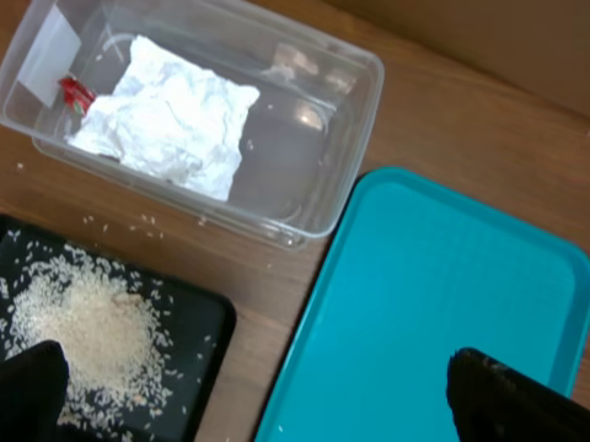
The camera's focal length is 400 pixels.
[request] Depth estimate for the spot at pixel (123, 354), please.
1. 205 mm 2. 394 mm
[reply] 2. 394 mm
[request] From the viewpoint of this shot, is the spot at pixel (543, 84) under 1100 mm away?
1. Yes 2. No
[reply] 1. Yes
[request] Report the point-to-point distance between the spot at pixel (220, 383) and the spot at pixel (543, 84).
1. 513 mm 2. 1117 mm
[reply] 1. 513 mm
